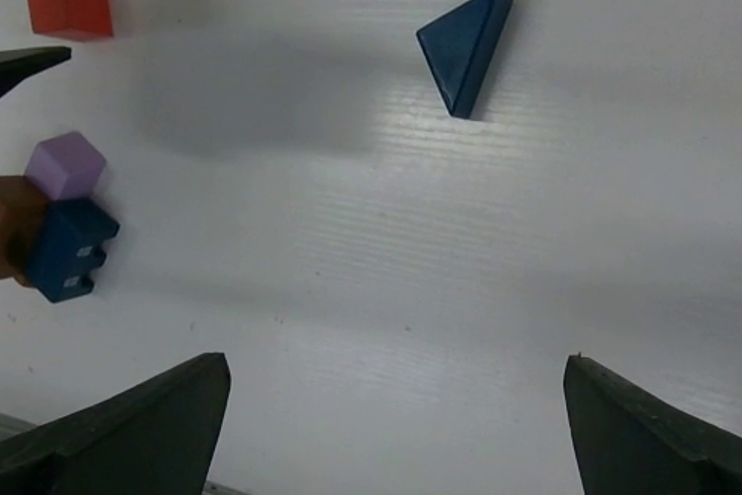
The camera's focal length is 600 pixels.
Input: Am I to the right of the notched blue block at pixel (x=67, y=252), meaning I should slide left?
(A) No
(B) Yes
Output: (B) Yes
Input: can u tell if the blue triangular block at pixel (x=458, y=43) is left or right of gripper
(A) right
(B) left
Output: (A) right
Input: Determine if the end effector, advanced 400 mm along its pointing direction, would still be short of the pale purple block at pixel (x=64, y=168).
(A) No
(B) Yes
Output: (A) No
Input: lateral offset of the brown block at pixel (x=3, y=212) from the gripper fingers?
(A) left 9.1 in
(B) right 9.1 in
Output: (A) left 9.1 in
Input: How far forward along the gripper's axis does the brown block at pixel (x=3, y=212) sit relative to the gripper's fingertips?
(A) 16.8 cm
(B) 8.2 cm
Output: (A) 16.8 cm
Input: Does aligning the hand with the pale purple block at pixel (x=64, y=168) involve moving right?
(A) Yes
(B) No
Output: (B) No
